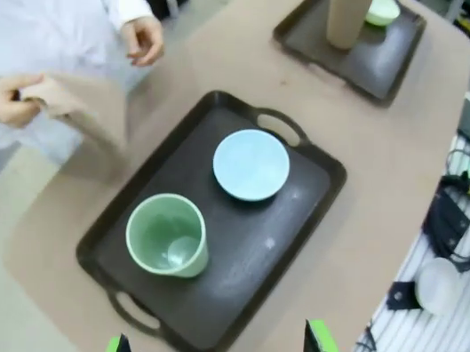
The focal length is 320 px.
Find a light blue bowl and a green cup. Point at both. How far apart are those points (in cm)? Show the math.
Light blue bowl: at (250, 164), depth: about 47.1 cm
Green cup: at (165, 233), depth: about 46.0 cm
Gap across the image: about 16.0 cm
Depth gap = 47.1 - 46.0 = 1.1 cm
Distance = sqrt(gap across the image^2 + depth gap^2) = sqrt(16.0^2 + 1.1^2) = 16.0 cm
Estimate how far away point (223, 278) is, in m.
0.484
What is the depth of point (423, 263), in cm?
58.0
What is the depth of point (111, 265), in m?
0.509
